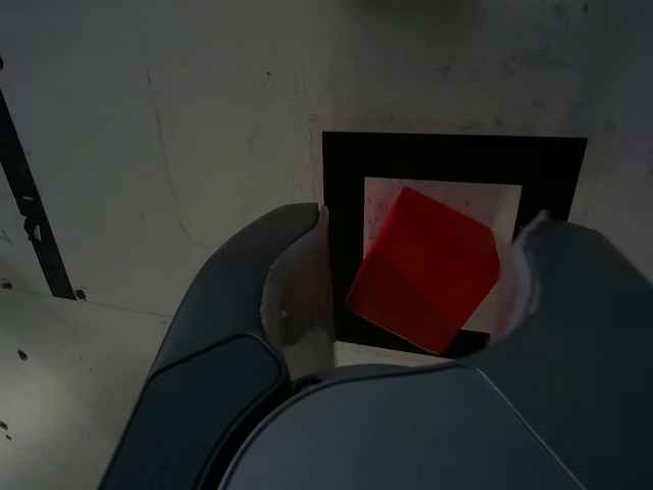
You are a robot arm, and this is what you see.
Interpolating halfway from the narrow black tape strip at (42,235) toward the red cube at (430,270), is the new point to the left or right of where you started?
right
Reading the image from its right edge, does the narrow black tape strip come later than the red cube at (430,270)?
yes
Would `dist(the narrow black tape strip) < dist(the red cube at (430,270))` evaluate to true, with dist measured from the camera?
no
